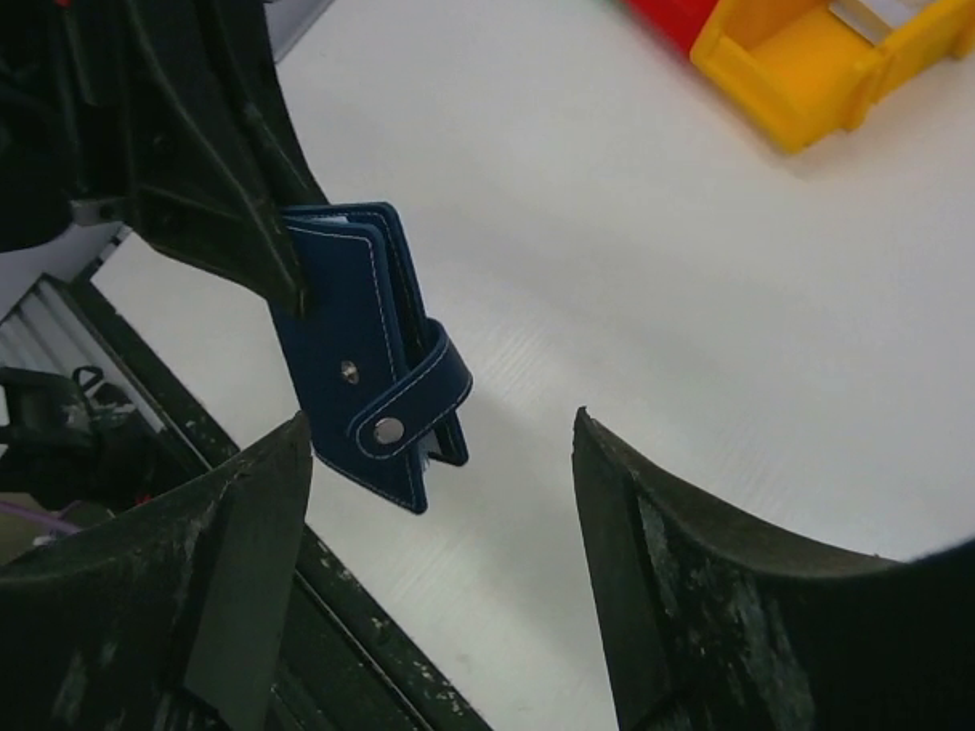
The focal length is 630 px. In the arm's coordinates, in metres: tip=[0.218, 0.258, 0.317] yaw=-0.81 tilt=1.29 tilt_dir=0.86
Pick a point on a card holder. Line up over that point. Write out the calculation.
Card holder: pixel (363, 339)
Where the gripper would land: (604, 549)
Error right in the picture ≈ -0.039 m
Error up in the picture ≈ 0.043 m
Picture right, in the arm's axes = (cos(yaw), sin(yaw)) = (cos(-0.81), sin(-0.81)) = (0.689, -0.724)
Picture up, in the arm's axes = (-sin(yaw), cos(yaw)) = (0.724, 0.689)
Move = error right × picture right + error up × picture up = -0.039 × (0.689, -0.724) + 0.043 × (0.724, 0.689) = (0.004, 0.058) m
Target = tip + move = (0.218, 0.258) + (0.004, 0.058) = (0.222, 0.316) m
Length of the move = √(0.004² + 0.058²) = 0.058 m
Lined up before moving (within 0.02 m)? 0.058 ≥ 0.02, so no
